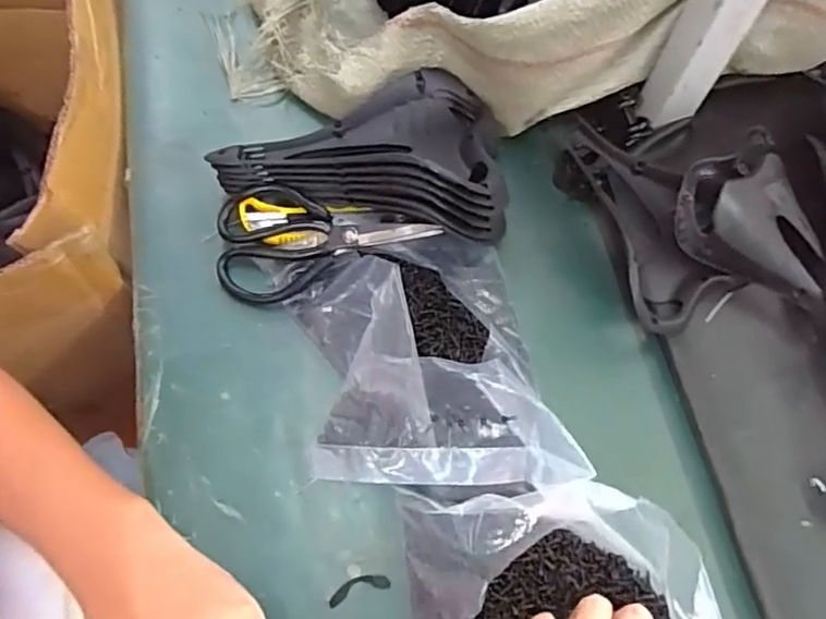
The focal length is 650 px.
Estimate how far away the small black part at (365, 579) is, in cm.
47.3
